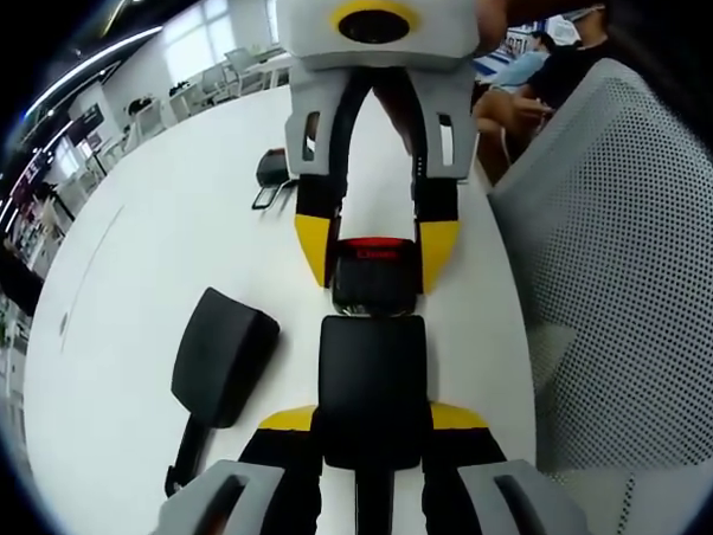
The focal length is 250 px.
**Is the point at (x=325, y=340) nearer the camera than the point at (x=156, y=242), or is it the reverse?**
point at (x=325, y=340)

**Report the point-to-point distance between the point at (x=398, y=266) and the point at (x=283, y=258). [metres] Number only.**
0.088

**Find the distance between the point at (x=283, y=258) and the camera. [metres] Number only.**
0.184

